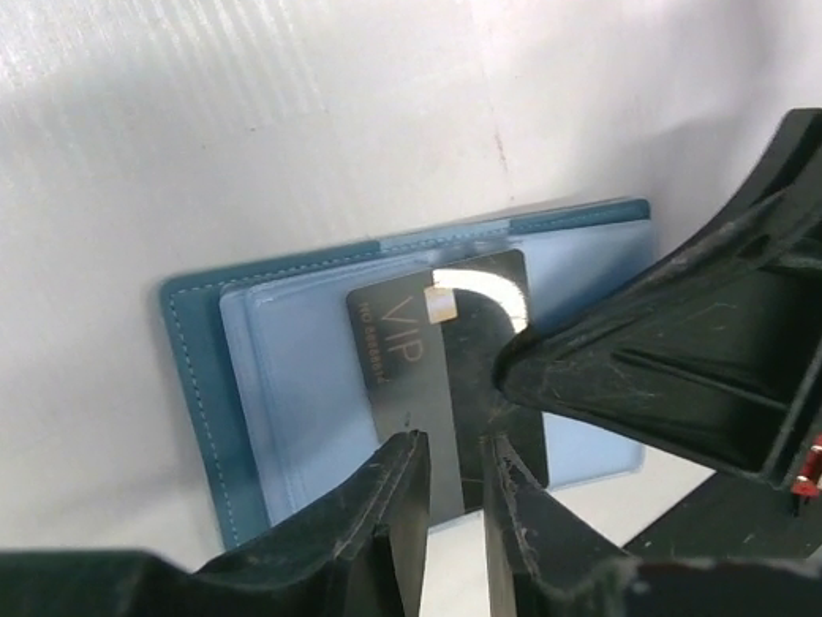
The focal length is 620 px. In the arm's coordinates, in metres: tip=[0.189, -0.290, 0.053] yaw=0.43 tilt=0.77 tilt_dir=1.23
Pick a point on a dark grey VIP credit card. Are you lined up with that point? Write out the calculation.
Dark grey VIP credit card: at (430, 329)
Going straight down, the gripper lands at: (378, 387)
Gap right in the image ≈ 0.018 m
Gap up in the image ≈ 0.015 m
Image right, in the arm's axes = (cos(yaw), sin(yaw)) = (cos(0.43), sin(0.43)) = (0.909, 0.417)
Image up, in the arm's axes = (-sin(yaw), cos(yaw)) = (-0.417, 0.909)
Move = gap right * image right + gap up * image up = 0.018 * (0.909, 0.417) + 0.015 * (-0.417, 0.909) = (0.010, 0.021) m
Target = tip + move = (0.189, -0.290) + (0.010, 0.021) = (0.199, -0.269) m
Distance to move = sqrt(0.010^2 + 0.021^2) = 0.023 m
Lined up (within 0.02 m)? 0.023 >= 0.02, so no
